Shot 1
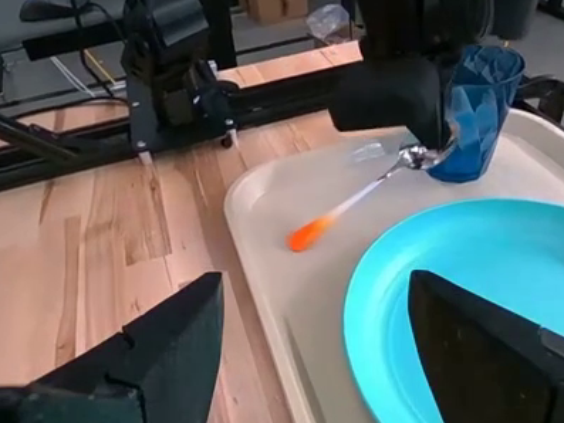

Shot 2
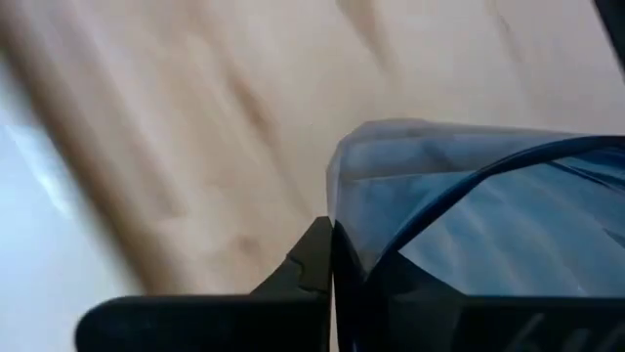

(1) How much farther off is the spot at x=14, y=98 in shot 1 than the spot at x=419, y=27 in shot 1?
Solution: 223.7 centimeters.
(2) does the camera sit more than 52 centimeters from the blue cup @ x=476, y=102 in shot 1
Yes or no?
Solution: No.
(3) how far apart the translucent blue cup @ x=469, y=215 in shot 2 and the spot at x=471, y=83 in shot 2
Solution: 9.3 centimeters.
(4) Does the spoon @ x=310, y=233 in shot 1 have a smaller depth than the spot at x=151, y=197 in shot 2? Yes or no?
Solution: No.
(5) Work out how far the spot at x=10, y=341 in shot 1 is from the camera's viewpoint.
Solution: 36.7 centimeters.
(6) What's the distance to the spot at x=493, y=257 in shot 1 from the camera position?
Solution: 37.0 centimeters.
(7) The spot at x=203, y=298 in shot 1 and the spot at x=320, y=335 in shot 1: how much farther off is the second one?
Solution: 26.0 centimeters.
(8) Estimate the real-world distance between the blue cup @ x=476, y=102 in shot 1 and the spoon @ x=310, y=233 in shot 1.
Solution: 17.9 centimeters.
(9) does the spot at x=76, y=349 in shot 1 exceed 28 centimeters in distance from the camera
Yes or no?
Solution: Yes.
